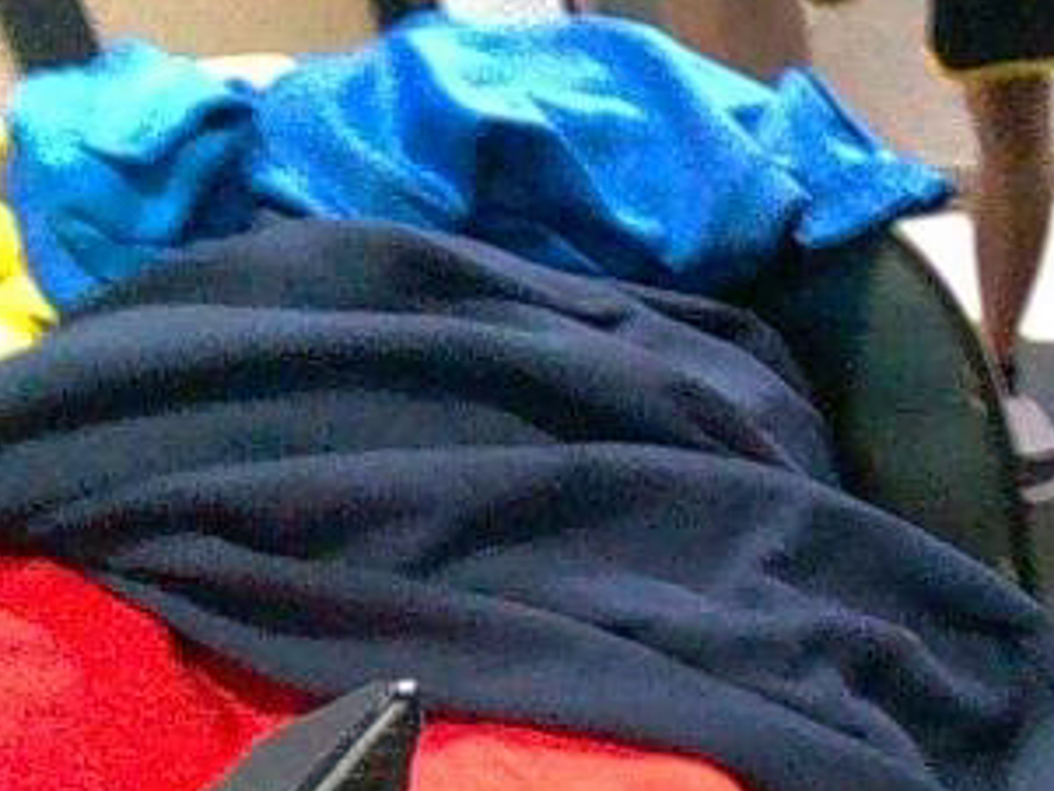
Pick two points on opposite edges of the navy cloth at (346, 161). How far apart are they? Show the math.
Physical size ≈ 30.7 cm
Endpoints: (4, 172), (879, 144)
Apparent size = √((879 - 4)² + (172 - 144)²) = 875 px
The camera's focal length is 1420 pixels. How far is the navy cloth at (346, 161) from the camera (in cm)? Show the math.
Depth = focal length · physical size / apparent size = 1420 · 30.7 / 875 = 49.8 cm
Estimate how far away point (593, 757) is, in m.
0.305
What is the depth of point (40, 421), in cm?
38.1
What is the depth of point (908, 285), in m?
0.514
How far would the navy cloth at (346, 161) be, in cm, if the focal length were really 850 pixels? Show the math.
Depth = focal length · physical size / apparent size = 850 · 30.7 / 875 = 29.8 cm
